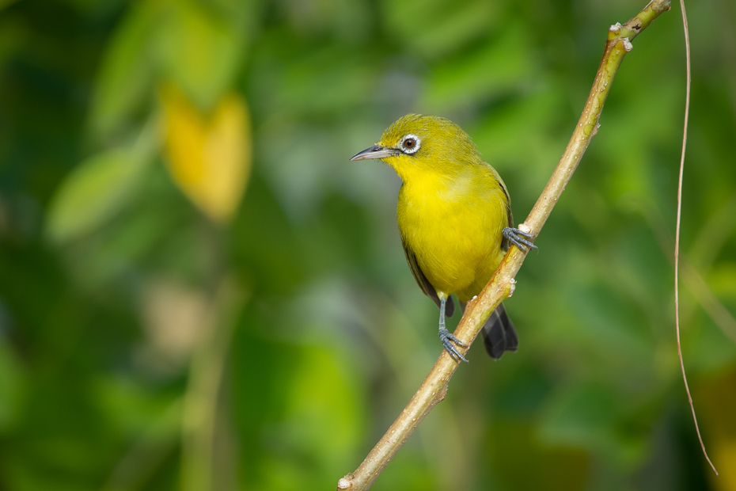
The camera sees the point at x=67, y=326 at a depth of 0.622 meters.
The distance from the camera to the yellow bird near x=450, y=218 comes out to 0.447 meters.
The distance from the point at x=67, y=326 to the point at x=651, y=243 is 0.307 meters.
The yellow leaf near x=209, y=152 is at a depth of 0.477 meters.
In camera coordinates, the point at x=552, y=88 has a depth of 0.504 meters.
The point at x=537, y=97 sits 0.500 meters from the camera.
A string stretched from the point at x=552, y=88 to the point at x=537, y=97 would measure 0.009 meters.
Taking depth into account, the yellow bird near x=450, y=218 and the yellow leaf near x=209, y=152 are 0.105 meters apart.
